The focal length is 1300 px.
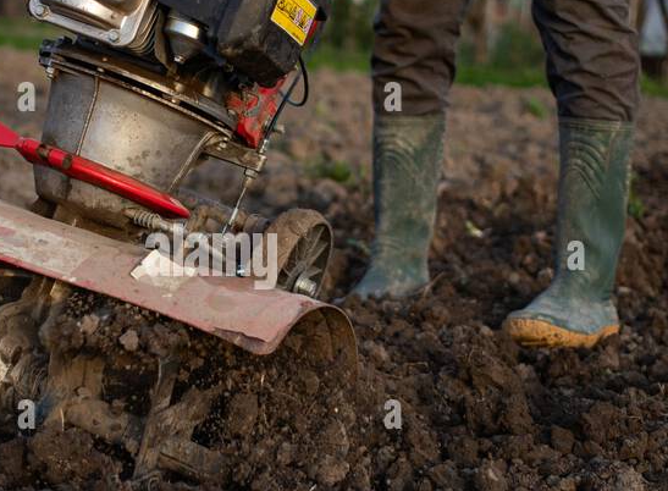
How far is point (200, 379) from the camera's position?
2.84m

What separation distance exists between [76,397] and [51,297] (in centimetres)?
23

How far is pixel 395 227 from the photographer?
4261mm

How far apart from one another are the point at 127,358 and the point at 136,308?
0.16 m

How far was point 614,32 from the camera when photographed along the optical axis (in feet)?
12.9

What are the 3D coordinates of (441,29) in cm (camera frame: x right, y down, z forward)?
(33, -67, 417)

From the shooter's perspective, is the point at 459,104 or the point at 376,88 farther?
the point at 459,104

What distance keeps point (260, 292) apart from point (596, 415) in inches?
38.6

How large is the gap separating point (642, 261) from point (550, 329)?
46.7 inches

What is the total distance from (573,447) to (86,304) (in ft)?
3.83

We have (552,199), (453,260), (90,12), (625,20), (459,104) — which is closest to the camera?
(90,12)

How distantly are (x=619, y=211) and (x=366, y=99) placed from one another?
664 cm

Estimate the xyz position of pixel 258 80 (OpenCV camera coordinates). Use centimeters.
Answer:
(-16, -35, 276)

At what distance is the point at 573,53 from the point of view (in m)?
3.95

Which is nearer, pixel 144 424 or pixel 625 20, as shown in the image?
pixel 144 424

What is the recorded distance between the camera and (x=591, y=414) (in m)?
3.09

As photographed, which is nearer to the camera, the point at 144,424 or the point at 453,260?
the point at 144,424

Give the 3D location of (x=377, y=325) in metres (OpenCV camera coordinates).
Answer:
(0.13, 0.23, 3.80)

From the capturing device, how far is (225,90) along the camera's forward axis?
2922mm

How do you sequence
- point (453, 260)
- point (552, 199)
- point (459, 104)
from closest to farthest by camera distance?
point (453, 260) → point (552, 199) → point (459, 104)

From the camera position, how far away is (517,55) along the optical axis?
796 inches

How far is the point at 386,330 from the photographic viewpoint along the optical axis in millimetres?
3759

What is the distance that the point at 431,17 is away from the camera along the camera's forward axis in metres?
4.15
